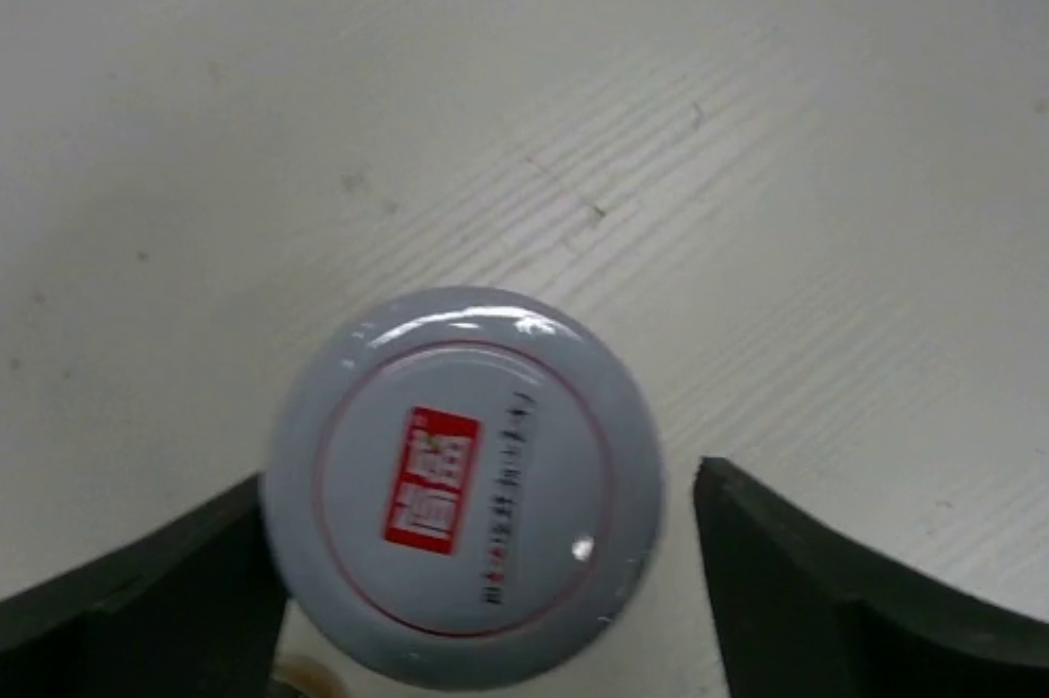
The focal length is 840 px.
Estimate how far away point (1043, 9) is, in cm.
22.8
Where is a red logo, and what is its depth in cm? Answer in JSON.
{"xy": [424, 520], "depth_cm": 12.9}
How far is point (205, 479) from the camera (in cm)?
22.4
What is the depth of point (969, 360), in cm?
22.2
